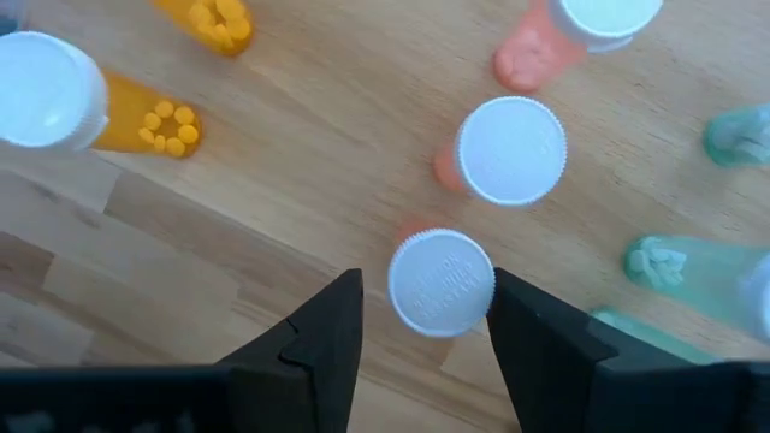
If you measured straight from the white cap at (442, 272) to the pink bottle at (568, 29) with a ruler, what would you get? approximately 65 millimeters
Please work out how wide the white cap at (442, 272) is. approximately 25 millimeters
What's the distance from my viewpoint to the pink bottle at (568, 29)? approximately 93 millimeters
